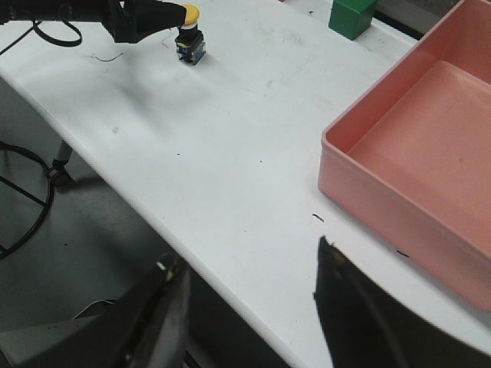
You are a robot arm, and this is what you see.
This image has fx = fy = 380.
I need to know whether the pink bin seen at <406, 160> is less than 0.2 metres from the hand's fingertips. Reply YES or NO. NO
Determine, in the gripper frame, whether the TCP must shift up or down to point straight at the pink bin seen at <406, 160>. down
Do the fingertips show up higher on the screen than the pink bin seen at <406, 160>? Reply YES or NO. NO
